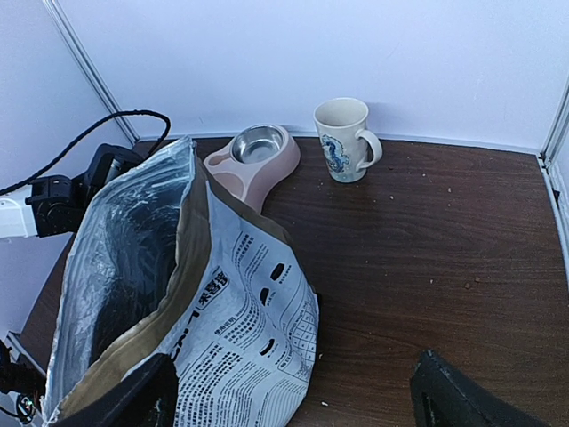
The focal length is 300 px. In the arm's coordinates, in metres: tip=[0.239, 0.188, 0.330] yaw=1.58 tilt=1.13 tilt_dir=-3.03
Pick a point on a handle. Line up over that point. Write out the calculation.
Handle: pixel (372, 140)
Spot straight below the gripper: (348, 408)
Error right in the picture ≈ 0.087 m
Error up in the picture ≈ 0.355 m
Picture right, in the arm's axes = (cos(yaw), sin(yaw)) = (cos(1.58), sin(1.58)) = (-0.009, 1.000)
Picture up, in the arm's axes = (-sin(yaw), cos(yaw)) = (-1.000, -0.009)
Move = error right × picture right + error up × picture up = 0.087 × (-0.009, 1.000) + 0.355 × (-1.000, -0.009) = (-0.356, 0.084) m
Target = tip + move = (0.239, 0.188) + (-0.356, 0.084) = (-0.117, 0.272) m
Length of the move = √((-0.356)² + 0.084²) = 0.366 m
Lined up to begin with (within 0.02 m)? 0.366 ≥ 0.02, so no
